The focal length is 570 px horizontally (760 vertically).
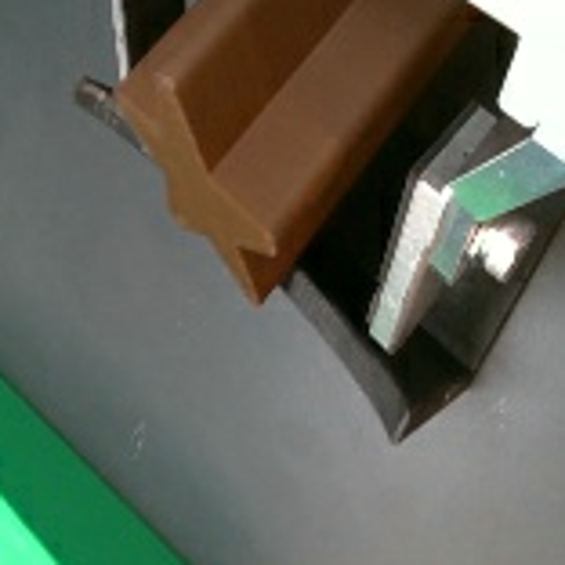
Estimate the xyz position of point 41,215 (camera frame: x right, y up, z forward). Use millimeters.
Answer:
(-125, 26, 284)

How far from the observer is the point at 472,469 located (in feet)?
0.613

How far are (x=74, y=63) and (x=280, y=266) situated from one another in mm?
183

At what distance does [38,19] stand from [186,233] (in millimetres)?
132

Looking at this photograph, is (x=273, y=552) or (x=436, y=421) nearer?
(x=436, y=421)

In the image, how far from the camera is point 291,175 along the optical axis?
4.74 inches

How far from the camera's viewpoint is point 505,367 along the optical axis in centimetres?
18.3

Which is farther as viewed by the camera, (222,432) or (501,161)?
(222,432)

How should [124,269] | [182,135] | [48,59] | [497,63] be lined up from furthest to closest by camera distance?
[48,59] > [124,269] > [497,63] > [182,135]

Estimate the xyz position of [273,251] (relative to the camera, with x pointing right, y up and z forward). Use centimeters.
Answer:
(-0.2, 0.5, 11.8)

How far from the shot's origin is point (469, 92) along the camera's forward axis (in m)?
0.183

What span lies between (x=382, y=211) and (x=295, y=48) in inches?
2.96

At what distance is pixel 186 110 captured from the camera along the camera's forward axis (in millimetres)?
113

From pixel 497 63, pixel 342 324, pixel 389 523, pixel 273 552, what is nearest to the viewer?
pixel 342 324

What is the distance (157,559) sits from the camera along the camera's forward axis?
232 mm

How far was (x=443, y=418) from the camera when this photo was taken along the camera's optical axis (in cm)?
19.1

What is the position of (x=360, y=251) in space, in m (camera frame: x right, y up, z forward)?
(0.026, 0.008, 0.197)

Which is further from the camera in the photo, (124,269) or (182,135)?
(124,269)

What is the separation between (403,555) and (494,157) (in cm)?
13.0

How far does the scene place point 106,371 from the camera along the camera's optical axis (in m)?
0.261

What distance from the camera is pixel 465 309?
0.595 feet

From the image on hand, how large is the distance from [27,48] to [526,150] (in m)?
0.274
